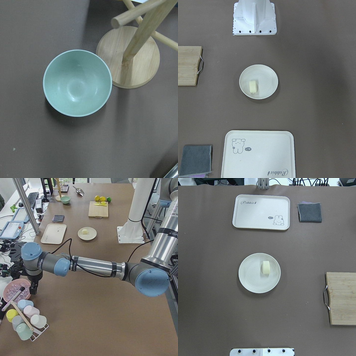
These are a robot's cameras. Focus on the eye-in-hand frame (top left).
range offset the spot at (70, 6) behind the spot at (109, 73) (mm):
85
real distance the wooden stand located at (132, 60) to the spot at (141, 102) (mm):
101
estimated depth of the wooden stand located at (132, 60) (mm):
391
the green bowl located at (77, 82)–the spot at (22, 98) distance (mm):
127
line length the spot at (70, 6) to the spot at (46, 163) (mm):
368
